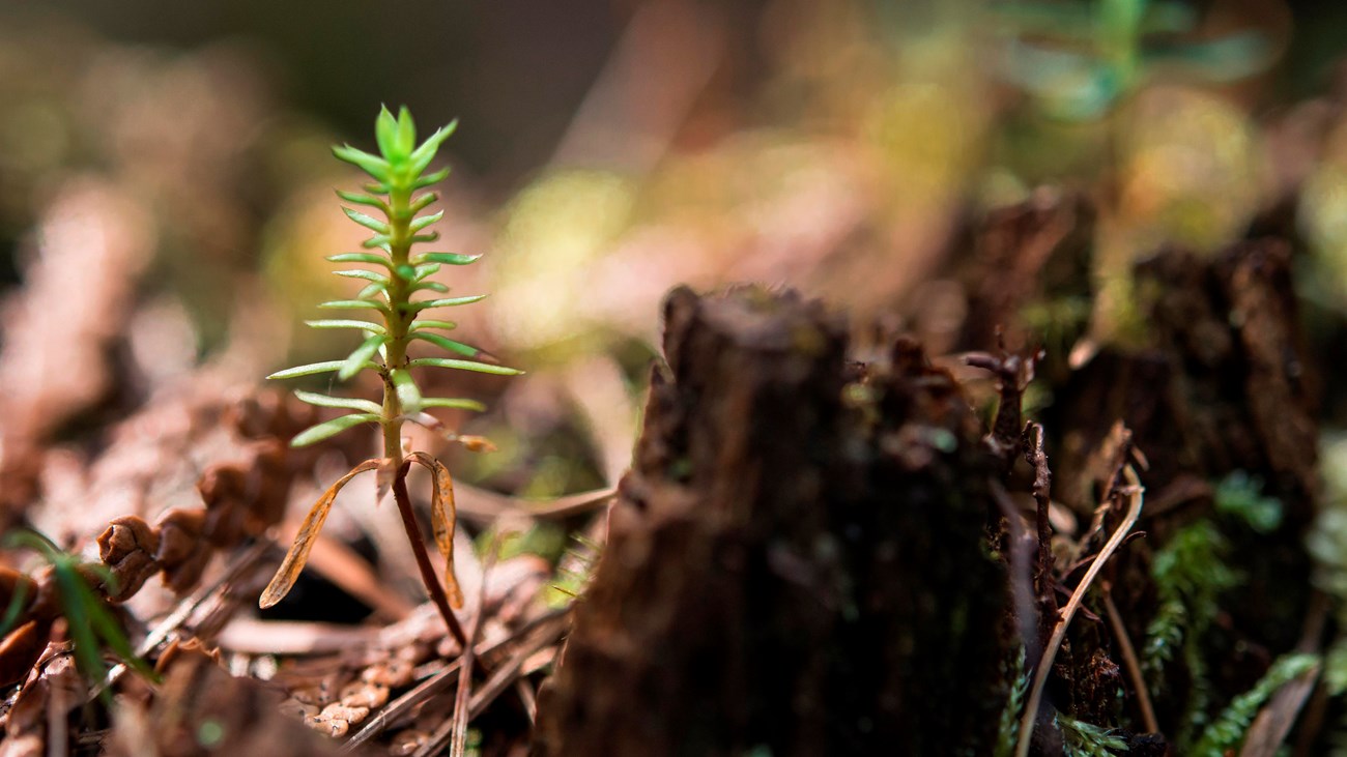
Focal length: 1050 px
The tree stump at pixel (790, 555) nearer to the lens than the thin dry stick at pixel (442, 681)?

Yes.

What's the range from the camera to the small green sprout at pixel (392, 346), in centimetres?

11

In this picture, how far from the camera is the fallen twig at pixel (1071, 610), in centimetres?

12

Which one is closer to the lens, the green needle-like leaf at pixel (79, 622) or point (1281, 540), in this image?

green needle-like leaf at pixel (79, 622)

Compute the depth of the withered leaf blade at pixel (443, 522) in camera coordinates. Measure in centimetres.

12

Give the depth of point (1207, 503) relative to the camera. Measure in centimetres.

15

